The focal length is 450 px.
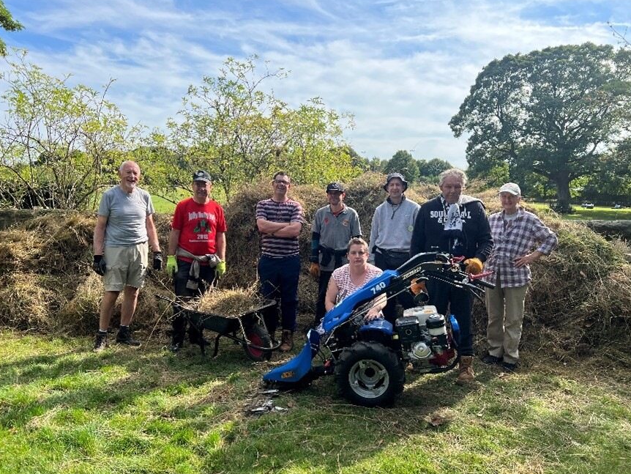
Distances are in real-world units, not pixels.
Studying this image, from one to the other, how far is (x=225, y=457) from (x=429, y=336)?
5.29ft

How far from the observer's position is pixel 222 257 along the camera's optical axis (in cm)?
507

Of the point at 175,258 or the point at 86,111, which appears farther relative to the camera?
the point at 86,111

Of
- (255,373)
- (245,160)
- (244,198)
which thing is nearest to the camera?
(255,373)

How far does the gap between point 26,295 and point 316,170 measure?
5.35 meters

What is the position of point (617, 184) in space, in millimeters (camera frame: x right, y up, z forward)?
(20277, 3536, 30445)

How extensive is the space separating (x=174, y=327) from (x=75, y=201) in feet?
15.6

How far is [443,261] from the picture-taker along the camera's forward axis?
3430mm

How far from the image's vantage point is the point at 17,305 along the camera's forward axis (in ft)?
18.9

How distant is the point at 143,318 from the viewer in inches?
225

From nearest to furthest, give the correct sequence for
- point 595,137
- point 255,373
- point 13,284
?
point 255,373 → point 13,284 → point 595,137

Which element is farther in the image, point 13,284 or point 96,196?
point 96,196

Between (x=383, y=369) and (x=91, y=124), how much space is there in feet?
22.6

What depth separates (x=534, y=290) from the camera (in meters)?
5.41

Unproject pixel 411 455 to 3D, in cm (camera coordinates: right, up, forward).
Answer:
(59, -134, 275)

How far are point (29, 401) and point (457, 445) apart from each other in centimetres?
317

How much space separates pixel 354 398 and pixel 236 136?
651 centimetres

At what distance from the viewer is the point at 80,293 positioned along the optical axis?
5.75 m

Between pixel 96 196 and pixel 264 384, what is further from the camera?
pixel 96 196

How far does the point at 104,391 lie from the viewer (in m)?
3.71

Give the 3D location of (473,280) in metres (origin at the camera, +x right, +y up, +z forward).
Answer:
(1.22, -0.34, 3.47)

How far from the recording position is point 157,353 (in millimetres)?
4792

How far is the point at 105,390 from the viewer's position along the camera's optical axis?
373cm
